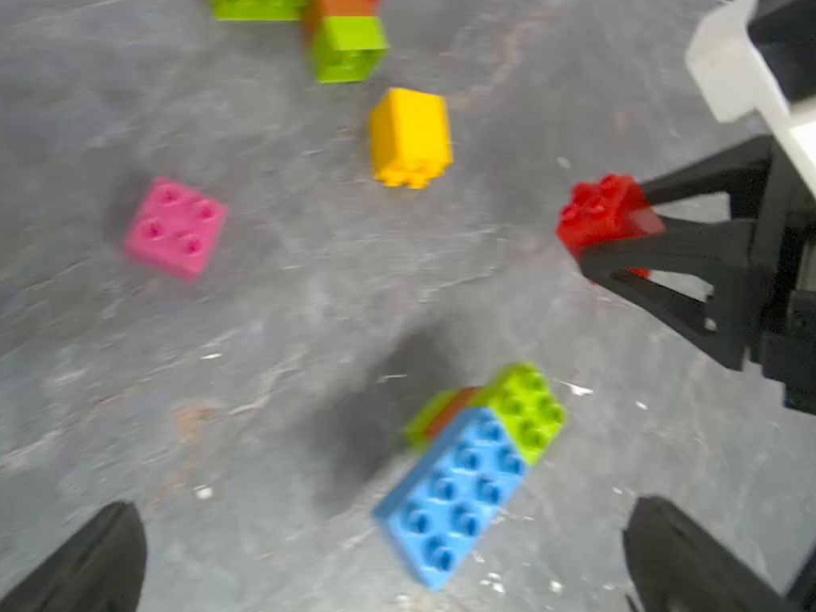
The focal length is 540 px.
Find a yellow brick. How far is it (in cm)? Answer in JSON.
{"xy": [412, 138], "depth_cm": 29.2}
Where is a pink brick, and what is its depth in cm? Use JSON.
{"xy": [172, 235], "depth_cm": 23.1}
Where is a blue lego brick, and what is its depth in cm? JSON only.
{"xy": [433, 515], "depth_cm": 20.9}
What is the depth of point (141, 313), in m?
0.24
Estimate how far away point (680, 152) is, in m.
0.47
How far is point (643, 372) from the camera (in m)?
0.37
